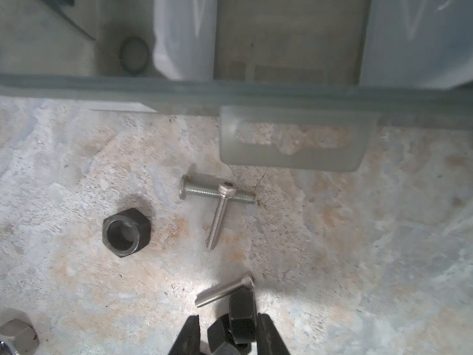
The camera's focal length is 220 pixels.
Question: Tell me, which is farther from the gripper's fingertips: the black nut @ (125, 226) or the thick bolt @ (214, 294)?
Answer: black nut

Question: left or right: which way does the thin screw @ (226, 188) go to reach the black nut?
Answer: left

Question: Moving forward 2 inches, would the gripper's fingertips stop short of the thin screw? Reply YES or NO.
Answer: NO

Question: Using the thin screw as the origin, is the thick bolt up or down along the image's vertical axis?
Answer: down

